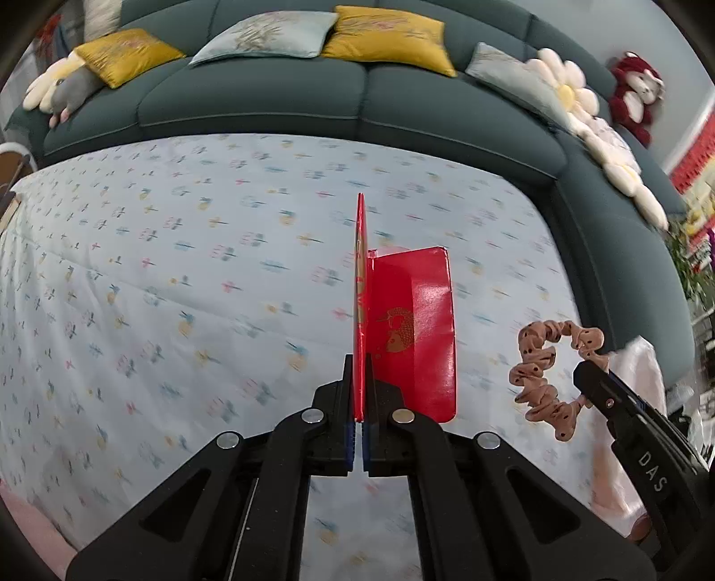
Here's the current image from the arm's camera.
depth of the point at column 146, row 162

~0.270 metres

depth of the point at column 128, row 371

~0.161 metres

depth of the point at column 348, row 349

~0.208 metres

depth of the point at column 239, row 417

~0.169 metres

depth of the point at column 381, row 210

~0.281 metres

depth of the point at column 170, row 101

~0.510 metres

